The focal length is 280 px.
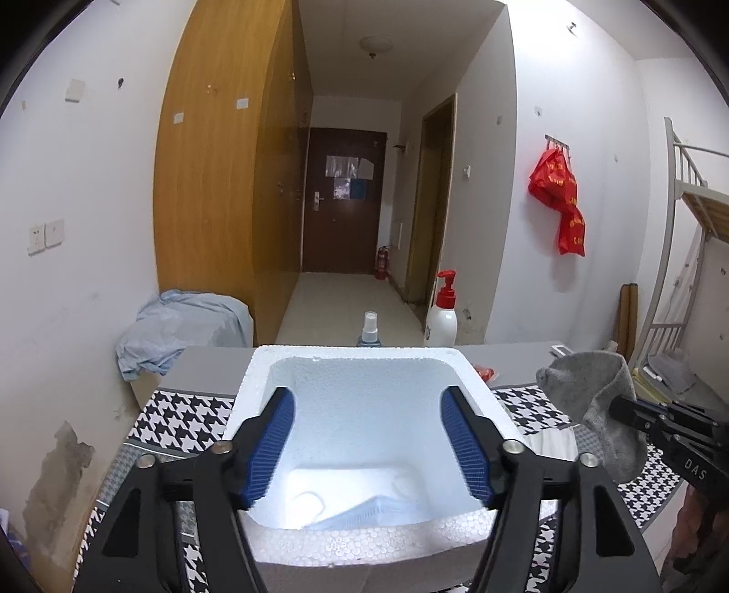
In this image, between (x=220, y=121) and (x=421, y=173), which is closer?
(x=220, y=121)

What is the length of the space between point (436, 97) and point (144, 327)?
9.450ft

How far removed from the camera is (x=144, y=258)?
1085 millimetres

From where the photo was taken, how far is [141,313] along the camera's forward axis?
3.512 feet

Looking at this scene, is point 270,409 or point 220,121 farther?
point 220,121

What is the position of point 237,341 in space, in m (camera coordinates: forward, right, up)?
(1.239, -0.616, -0.117)

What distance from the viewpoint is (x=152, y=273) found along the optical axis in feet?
3.881

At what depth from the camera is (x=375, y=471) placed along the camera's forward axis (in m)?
0.275

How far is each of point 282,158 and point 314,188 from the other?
184.0 cm

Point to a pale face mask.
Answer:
[360, 516]

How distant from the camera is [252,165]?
1108 mm

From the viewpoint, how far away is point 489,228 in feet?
4.775

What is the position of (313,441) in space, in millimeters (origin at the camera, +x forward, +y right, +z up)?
(257, -53, -123)

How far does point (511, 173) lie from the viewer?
1184mm

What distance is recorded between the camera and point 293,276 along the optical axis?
10.194 feet

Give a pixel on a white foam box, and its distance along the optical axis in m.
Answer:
[365,543], 0.087 m

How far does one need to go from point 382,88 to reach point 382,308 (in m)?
2.793

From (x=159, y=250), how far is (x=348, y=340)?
1.526m

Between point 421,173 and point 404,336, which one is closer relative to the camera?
point 404,336
